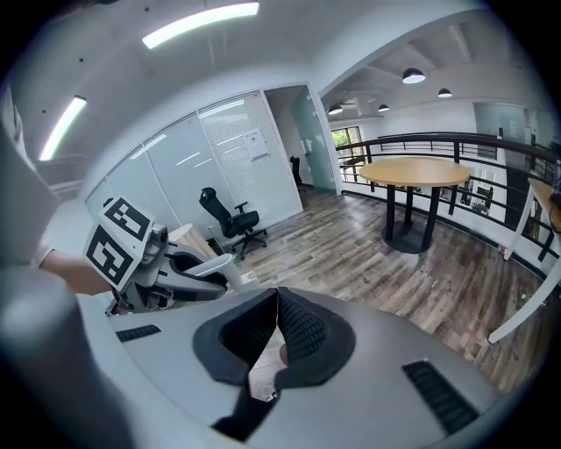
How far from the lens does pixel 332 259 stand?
1.300m

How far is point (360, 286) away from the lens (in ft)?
3.032

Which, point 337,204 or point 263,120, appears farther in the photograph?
point 337,204

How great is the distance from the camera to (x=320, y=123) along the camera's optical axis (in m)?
2.135

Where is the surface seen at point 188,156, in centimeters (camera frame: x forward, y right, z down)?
(178.0, -147.0, -107.2)

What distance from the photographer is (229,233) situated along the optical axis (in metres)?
1.848

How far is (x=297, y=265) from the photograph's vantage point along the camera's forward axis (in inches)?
55.58

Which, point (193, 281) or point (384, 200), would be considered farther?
point (384, 200)

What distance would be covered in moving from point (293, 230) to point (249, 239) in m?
0.710

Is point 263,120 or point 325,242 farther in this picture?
point 263,120

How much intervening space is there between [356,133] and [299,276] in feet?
27.634

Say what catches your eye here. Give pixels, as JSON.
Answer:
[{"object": "round table", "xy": [412, 171]}]

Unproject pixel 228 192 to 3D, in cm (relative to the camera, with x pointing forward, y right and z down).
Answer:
(213.3, -84.8, -50.5)

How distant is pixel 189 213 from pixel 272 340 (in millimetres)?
2222

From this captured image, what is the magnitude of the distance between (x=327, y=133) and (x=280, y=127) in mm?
1647

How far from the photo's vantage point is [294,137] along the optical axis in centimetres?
329.6

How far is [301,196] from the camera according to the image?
343.4 cm

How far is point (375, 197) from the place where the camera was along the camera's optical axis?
6.406 feet
